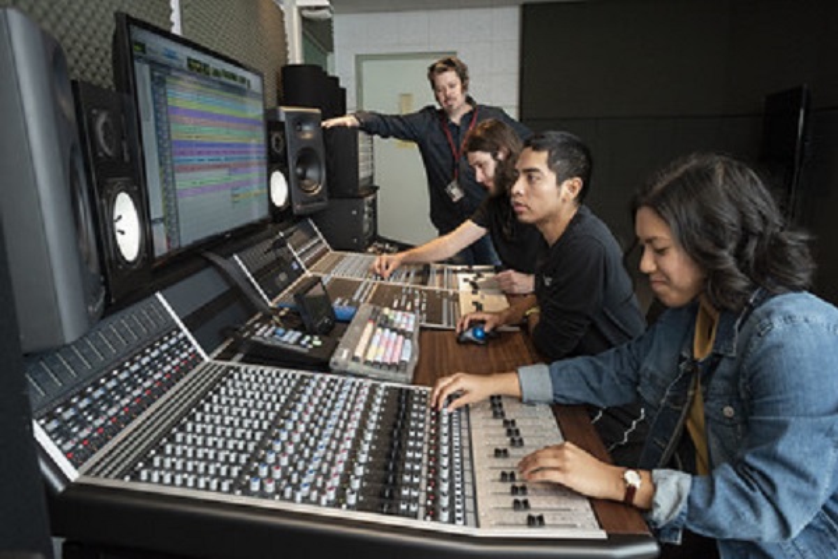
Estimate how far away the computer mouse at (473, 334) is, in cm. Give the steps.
Edges: (458, 335), (493, 334)
Physical span ≈ 8.0 cm
Apparent span = √((493 - 458)² + (335 - 334)²) = 35 px
Focal length ≈ 590 px
Distance from the camera = focal length · physical span / apparent span = 590 · 8.0 / 35 = 134.9 cm
